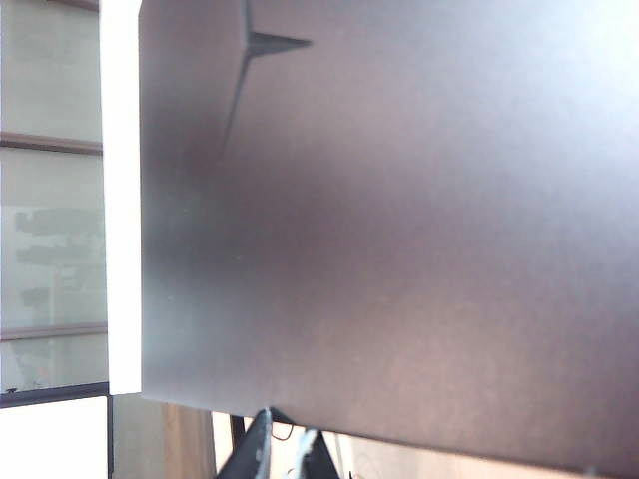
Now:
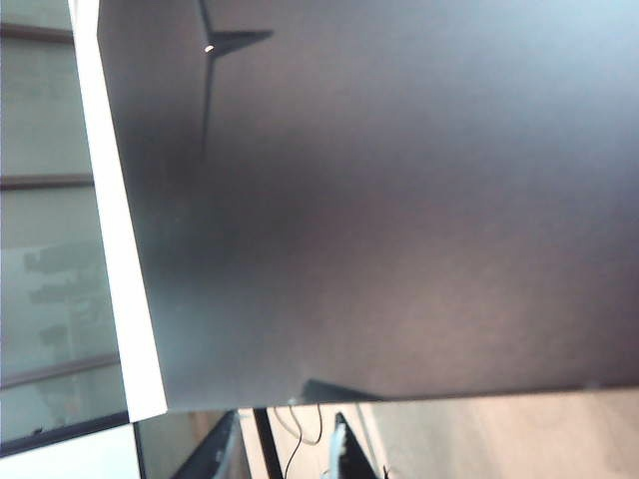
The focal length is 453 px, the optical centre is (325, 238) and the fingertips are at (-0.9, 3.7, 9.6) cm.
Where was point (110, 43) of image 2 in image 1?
[153, 31]
